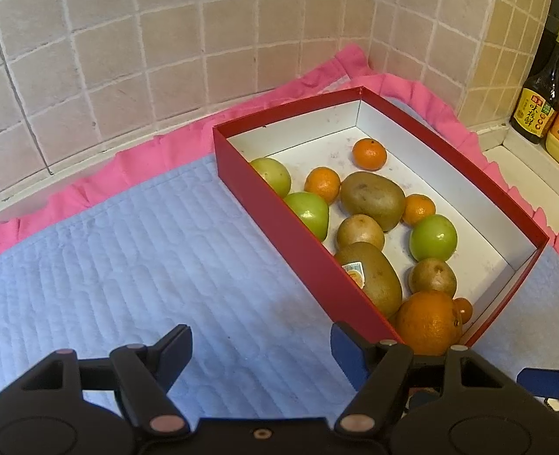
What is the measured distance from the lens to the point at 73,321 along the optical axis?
0.24 m

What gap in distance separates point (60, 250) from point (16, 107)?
174mm

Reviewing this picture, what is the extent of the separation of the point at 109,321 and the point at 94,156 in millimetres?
227

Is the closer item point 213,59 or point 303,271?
point 303,271

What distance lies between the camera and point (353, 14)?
42.8cm

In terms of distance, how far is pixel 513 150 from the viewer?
1.758 ft

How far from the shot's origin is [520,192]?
0.46m

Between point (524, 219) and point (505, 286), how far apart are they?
7.4cm

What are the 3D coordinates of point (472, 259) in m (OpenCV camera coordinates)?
(0.211, 0.031, 0.310)

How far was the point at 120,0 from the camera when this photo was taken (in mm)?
254

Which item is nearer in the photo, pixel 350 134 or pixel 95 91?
pixel 95 91

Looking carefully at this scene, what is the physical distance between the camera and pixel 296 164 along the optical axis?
386mm

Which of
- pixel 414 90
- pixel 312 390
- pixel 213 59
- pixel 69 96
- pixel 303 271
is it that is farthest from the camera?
pixel 414 90

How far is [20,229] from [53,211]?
47mm

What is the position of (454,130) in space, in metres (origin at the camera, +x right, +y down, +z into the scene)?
(0.254, -0.143, 0.409)

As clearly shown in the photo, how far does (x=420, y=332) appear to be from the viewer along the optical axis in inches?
8.18

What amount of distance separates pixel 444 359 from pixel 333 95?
1.210 feet

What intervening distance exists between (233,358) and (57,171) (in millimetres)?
319

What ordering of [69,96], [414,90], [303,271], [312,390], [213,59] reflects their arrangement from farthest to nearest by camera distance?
[414,90]
[213,59]
[69,96]
[303,271]
[312,390]

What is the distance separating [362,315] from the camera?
21.4cm

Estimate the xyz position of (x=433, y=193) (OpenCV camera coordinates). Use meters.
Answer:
(0.191, -0.044, 0.371)

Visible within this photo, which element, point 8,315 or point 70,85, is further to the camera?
point 70,85

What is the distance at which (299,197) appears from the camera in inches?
11.33
